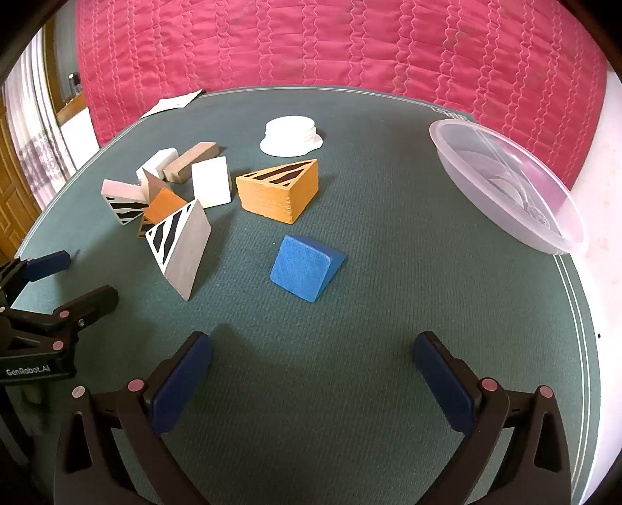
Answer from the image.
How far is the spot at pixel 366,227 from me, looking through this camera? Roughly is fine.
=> 160 mm.
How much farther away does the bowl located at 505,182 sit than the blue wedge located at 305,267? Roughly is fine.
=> 83 mm.
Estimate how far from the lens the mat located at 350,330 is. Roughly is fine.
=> 118 mm.
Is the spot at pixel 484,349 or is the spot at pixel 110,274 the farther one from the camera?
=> The spot at pixel 110,274.
